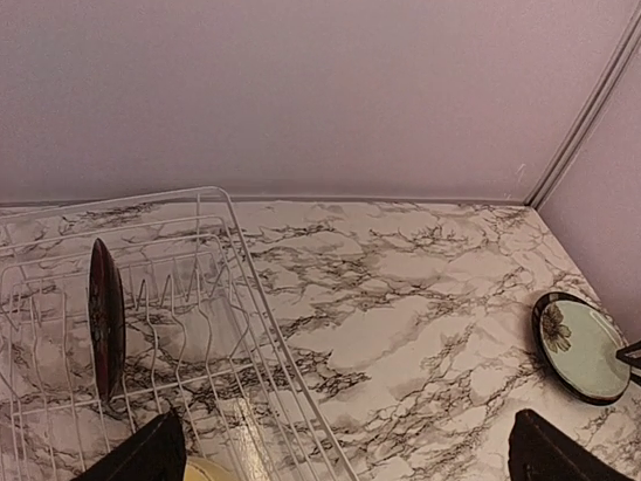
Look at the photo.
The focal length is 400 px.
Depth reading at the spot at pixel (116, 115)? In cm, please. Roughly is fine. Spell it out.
forty-nine centimetres
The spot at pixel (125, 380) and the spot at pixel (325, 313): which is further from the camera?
the spot at pixel (325, 313)
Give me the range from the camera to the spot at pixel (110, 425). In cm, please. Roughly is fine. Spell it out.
thirty-four centimetres
